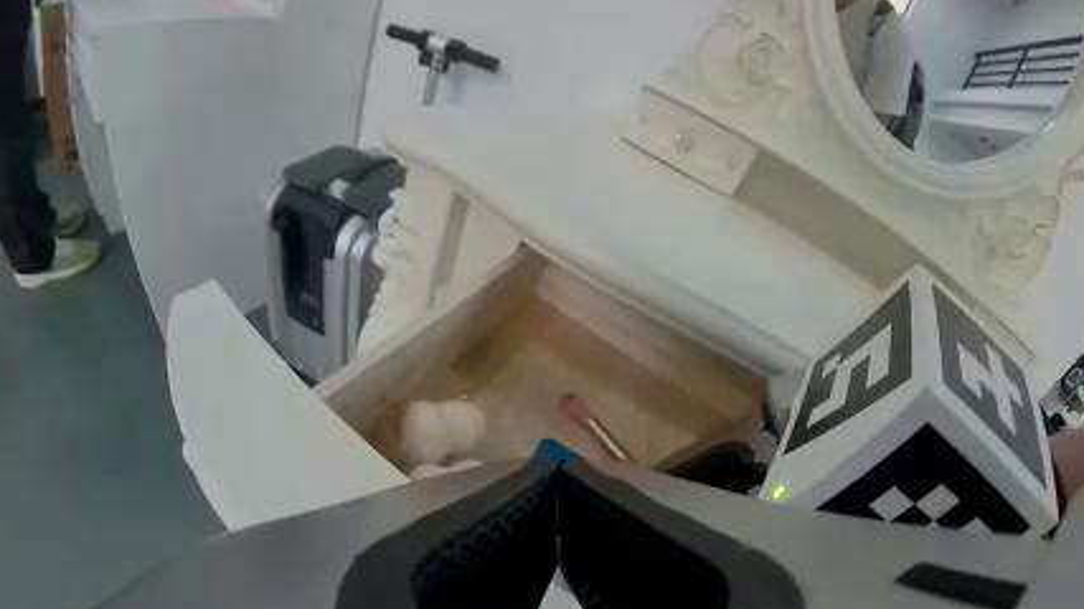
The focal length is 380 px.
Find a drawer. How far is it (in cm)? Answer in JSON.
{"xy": [668, 130], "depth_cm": 47.0}
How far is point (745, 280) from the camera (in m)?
0.284
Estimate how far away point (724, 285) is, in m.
0.264
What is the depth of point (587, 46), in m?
0.605
